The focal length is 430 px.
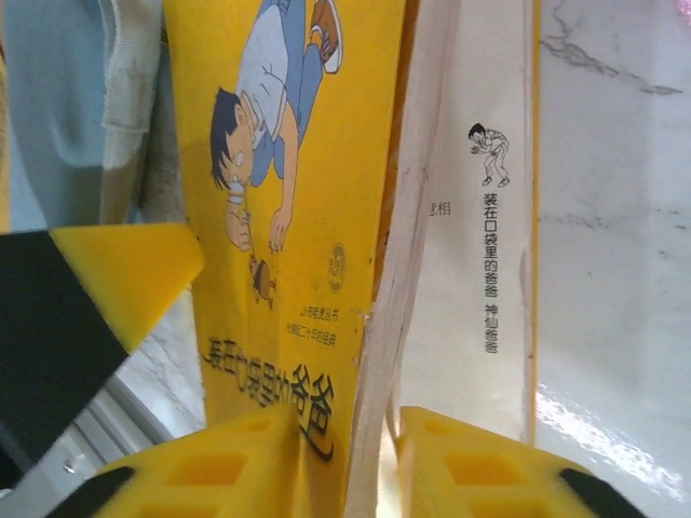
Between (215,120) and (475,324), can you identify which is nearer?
(475,324)

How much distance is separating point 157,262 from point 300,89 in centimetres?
6.3

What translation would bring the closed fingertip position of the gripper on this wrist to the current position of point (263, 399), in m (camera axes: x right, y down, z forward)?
(-0.025, 0.005, 0.034)

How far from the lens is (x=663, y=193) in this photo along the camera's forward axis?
96 millimetres

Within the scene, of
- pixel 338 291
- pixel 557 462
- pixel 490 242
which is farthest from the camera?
pixel 490 242

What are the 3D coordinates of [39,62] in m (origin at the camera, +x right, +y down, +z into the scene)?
(-0.132, -0.086, 0.181)

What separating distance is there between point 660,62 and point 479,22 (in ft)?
0.146

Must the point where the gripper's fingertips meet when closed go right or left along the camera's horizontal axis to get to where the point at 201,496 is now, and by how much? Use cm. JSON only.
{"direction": "left", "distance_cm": 2.1}

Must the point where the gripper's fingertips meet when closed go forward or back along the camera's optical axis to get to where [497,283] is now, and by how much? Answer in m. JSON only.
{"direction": "forward", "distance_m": 0.027}

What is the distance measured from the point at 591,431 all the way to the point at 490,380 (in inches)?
1.09

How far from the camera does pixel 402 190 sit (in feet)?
0.283

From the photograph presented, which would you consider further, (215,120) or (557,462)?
(215,120)

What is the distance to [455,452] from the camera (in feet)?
0.231

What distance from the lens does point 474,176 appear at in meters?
0.121

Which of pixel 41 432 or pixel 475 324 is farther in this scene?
pixel 475 324

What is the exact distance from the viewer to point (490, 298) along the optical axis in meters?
0.122

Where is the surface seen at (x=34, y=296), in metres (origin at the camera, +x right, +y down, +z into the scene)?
(-0.071, 0.008, 0.097)

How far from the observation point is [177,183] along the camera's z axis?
0.664ft

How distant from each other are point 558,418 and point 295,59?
0.119 meters

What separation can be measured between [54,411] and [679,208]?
0.499 ft

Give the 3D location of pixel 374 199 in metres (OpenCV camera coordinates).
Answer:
(0.006, -0.013, 0.087)

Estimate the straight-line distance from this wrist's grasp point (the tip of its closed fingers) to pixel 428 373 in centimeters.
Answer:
5.1

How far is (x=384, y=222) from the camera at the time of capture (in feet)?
0.283

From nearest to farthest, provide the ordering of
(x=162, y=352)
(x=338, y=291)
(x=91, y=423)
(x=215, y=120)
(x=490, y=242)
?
(x=338, y=291), (x=490, y=242), (x=215, y=120), (x=162, y=352), (x=91, y=423)

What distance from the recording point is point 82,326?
102mm

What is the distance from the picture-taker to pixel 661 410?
101mm
